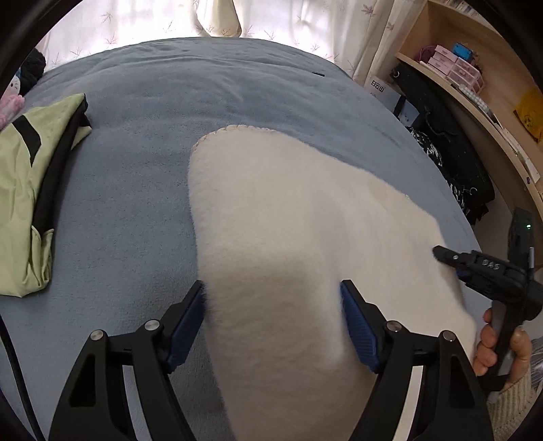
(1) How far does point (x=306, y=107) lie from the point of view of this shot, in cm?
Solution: 36.0 cm
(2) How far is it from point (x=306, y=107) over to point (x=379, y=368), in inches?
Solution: 16.7 in
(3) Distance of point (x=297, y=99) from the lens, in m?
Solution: 0.368 m
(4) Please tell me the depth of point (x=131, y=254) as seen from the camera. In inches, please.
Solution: 5.8 in
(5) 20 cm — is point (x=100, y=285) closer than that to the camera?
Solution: yes
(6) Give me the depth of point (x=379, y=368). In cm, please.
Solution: 6.0 cm
